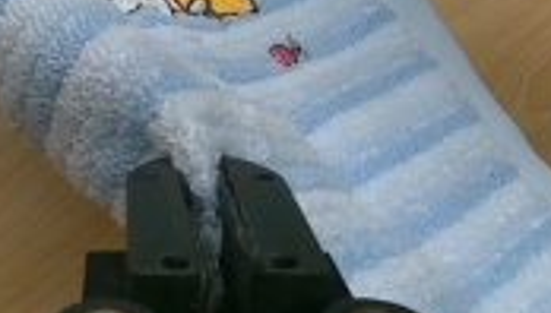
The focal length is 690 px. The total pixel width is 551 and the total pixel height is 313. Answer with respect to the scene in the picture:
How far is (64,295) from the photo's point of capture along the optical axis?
0.200 metres

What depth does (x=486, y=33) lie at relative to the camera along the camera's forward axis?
35.4 centimetres

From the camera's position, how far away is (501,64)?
1.115 feet

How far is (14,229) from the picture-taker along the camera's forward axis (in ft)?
0.689

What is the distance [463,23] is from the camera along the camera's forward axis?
355mm

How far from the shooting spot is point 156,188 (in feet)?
0.315

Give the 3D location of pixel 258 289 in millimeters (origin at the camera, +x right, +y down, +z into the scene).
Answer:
(-2, 15, 79)

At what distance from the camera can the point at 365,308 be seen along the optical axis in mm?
77

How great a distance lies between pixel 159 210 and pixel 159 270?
0.015m

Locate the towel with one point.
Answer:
(277, 36)

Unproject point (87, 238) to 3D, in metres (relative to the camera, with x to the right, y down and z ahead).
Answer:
(-0.061, 0.027, 0.215)

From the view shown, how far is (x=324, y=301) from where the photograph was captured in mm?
81
